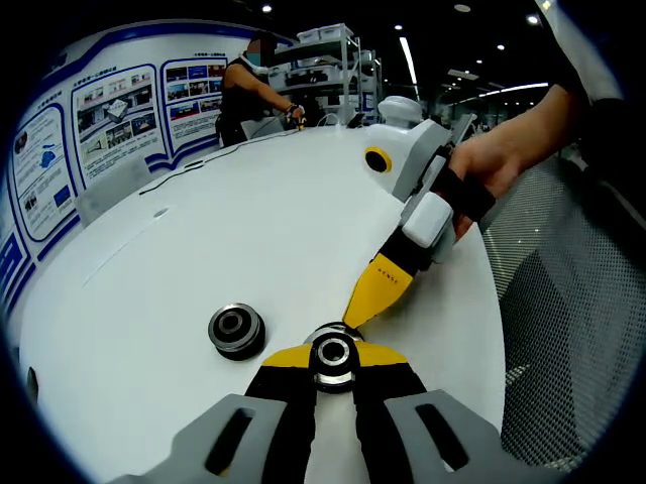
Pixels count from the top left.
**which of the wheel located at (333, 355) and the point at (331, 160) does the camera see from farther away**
The point at (331, 160).

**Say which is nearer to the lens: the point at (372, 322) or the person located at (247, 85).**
The point at (372, 322).

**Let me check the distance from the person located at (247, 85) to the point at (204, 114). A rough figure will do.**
About 130 cm.

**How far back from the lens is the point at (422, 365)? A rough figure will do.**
About 12 cm.

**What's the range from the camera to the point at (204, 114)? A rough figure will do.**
About 178 cm.

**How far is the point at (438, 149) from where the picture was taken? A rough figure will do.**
About 14 cm.

